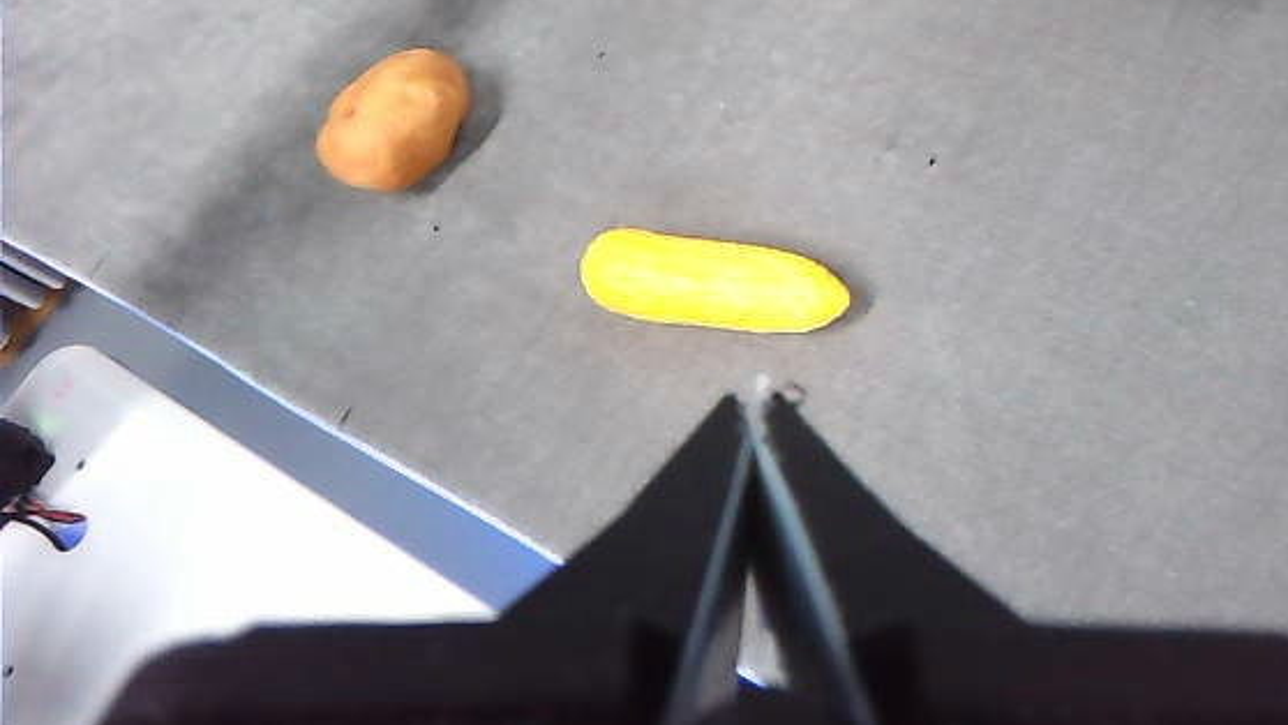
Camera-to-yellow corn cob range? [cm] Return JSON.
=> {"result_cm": 48.8}
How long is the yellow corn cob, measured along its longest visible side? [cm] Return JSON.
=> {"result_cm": 13.4}
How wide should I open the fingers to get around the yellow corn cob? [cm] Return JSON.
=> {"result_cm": 4.2}
